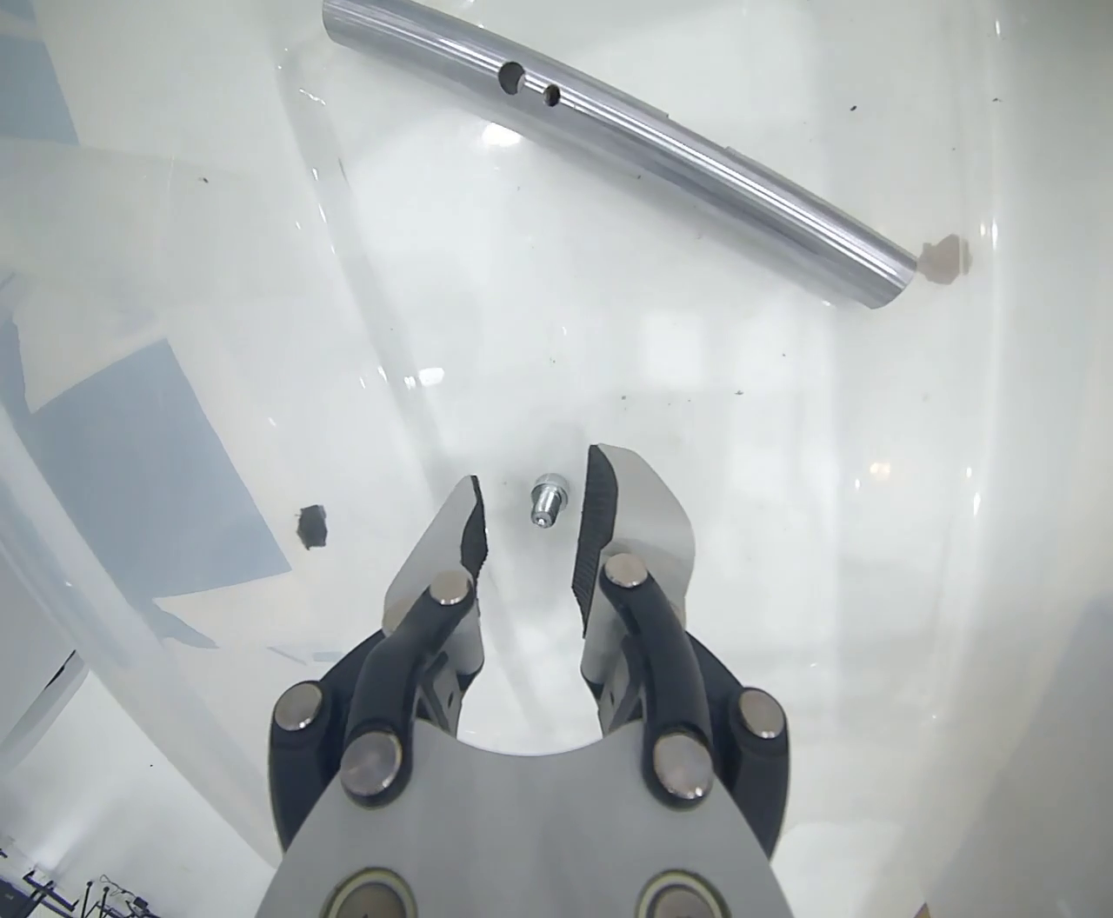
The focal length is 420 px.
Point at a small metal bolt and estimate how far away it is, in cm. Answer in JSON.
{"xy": [548, 501], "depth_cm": 14.3}
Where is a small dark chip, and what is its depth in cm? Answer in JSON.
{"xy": [311, 528], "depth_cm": 17.4}
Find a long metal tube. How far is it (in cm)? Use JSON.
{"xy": [627, 149], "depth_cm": 9.6}
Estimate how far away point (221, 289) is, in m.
0.139
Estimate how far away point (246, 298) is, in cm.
13.9
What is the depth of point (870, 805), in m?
0.183
